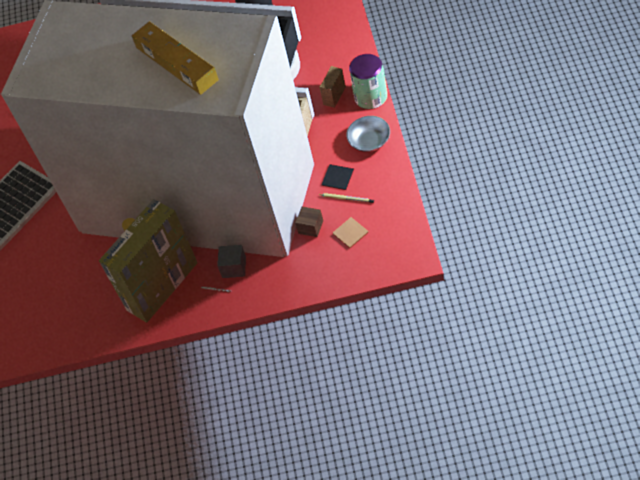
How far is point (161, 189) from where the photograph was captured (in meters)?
2.376

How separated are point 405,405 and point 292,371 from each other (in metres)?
0.320

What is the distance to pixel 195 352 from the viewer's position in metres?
3.260

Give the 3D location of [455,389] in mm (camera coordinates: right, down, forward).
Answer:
(350, 386, 3086)

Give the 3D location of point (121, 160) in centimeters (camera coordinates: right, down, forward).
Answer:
(-38.5, -15.4, 231.8)

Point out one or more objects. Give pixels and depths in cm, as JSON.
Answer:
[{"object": "box", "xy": [332, 86], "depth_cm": 264.6}, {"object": "block", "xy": [309, 221], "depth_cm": 248.1}]

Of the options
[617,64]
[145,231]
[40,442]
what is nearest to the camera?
[145,231]

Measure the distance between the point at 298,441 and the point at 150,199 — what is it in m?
0.932

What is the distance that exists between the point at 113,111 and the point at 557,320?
146.5 centimetres

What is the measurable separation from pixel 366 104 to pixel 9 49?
932 millimetres

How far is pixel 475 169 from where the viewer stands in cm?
345.7

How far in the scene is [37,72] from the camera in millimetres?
2242

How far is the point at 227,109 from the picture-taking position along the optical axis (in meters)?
2.123

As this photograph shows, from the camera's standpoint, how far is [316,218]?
97.72 inches

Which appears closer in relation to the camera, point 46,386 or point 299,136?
point 299,136

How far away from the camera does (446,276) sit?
3275 mm

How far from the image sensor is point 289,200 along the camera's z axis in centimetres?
245.8

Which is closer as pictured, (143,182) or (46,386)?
(143,182)
